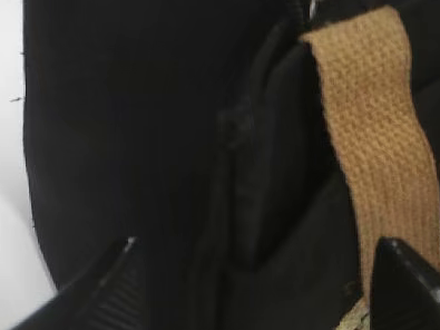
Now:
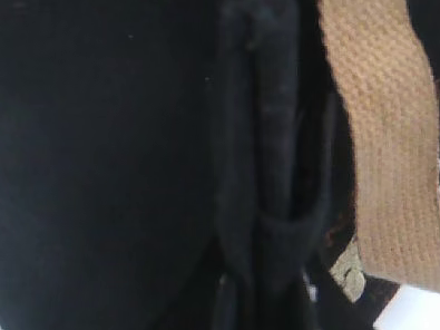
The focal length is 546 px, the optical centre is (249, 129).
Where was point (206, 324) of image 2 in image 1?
on the gripper
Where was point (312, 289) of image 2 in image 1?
on the gripper
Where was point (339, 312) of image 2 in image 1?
on the gripper
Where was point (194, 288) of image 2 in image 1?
on the gripper
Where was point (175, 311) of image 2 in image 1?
on the gripper
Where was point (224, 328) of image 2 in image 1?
on the gripper
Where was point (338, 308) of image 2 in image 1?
on the gripper
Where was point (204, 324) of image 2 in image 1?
on the gripper
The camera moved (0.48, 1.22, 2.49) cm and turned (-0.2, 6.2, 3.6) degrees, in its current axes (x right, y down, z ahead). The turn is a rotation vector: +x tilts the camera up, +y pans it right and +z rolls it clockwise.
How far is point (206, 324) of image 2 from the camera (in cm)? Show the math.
Same point in image 1: it moves with the camera, so can't triangulate
Depth ≈ 8.2 cm
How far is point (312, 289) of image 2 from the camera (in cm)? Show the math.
Same point in image 1: it moves with the camera, so can't triangulate
Depth ≈ 9.3 cm
